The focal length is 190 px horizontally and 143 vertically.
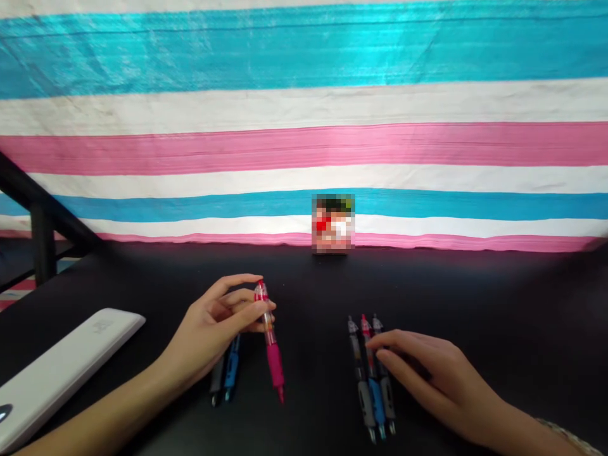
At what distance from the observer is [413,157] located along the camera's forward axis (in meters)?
0.303

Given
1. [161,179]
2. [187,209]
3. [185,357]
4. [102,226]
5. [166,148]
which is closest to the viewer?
[185,357]

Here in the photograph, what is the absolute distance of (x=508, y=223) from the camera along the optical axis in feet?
1.230

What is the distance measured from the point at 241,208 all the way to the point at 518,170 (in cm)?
46.5

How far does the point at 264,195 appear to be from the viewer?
1.192 ft

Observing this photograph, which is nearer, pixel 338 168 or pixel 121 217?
pixel 338 168

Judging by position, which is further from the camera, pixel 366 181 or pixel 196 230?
pixel 196 230

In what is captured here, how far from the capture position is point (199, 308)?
212 mm

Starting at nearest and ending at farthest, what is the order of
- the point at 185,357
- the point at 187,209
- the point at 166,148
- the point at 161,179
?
the point at 185,357
the point at 166,148
the point at 161,179
the point at 187,209

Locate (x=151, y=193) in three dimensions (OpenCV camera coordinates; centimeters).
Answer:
(-26.2, -7.8, 33.2)

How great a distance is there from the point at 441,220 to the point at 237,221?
1.344 feet

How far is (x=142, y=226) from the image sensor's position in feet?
1.367

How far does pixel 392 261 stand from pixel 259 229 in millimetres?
300

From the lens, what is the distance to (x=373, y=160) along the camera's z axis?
31.7 centimetres

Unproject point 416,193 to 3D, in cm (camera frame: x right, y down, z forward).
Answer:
(20.4, -8.2, 35.0)

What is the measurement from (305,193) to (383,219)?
17.8cm

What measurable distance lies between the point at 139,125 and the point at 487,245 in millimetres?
673

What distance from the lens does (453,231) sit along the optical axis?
1.299 ft

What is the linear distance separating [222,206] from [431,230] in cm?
42.6

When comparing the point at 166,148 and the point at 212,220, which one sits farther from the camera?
the point at 212,220

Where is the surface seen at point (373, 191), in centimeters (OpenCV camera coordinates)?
(13.0, -9.1, 36.0)

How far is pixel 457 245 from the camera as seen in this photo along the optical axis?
1.415 feet

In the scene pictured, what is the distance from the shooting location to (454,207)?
1.197ft
